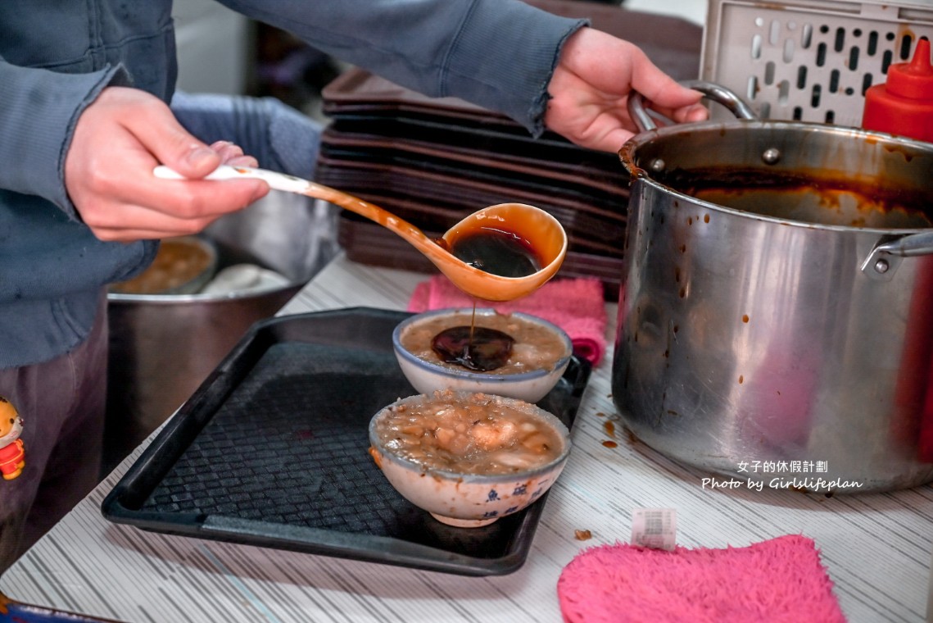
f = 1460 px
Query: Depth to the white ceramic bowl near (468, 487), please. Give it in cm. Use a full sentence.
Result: Relative to the camera, the white ceramic bowl near (468, 487) sits at a depth of 83.0 cm.
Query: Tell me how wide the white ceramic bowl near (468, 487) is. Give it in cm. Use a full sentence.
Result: The span of the white ceramic bowl near (468, 487) from edge to edge is 10.3 cm.
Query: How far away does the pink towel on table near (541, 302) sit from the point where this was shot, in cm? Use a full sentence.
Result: The camera is separated from the pink towel on table near (541, 302) by 116.7 cm.
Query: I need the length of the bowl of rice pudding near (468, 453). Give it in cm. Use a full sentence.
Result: Tip to tip, the bowl of rice pudding near (468, 453) measures about 11.7 cm.
